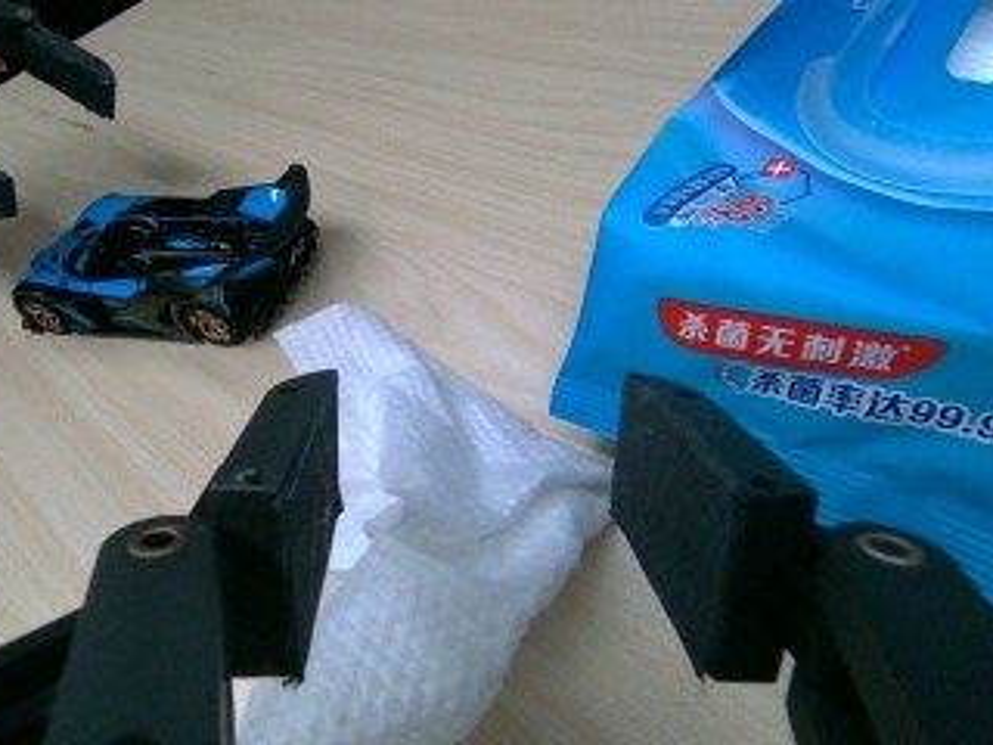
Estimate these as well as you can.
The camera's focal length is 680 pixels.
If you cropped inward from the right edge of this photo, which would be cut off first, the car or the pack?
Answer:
the pack
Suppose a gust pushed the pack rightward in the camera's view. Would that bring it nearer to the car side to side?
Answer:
no
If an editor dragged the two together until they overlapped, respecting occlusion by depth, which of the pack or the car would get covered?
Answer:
the car
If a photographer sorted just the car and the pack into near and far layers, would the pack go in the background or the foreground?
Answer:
the foreground
